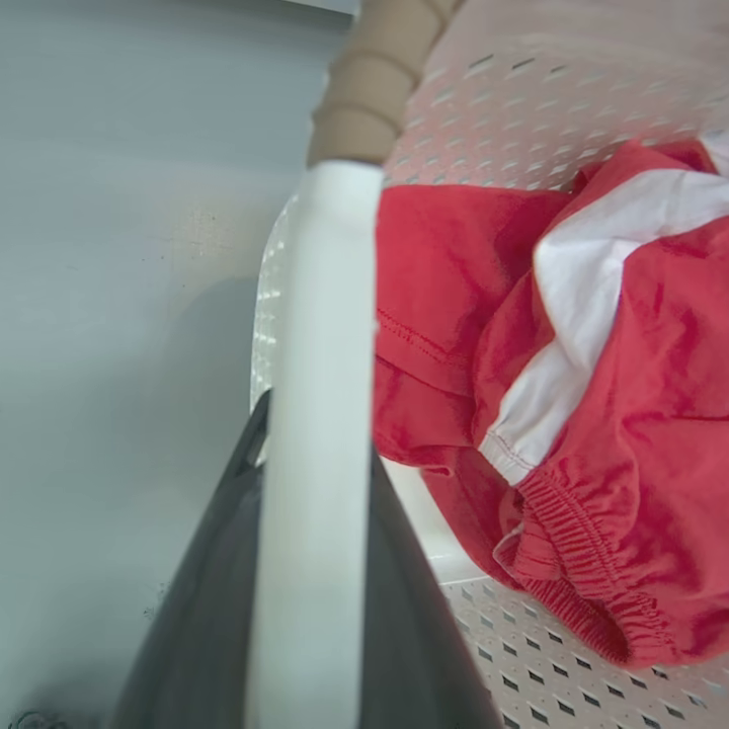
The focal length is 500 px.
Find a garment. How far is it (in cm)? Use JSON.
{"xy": [603, 310], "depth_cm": 16.4}
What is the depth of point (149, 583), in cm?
34.0
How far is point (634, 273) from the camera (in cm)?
16.6
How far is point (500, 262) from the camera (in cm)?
18.8
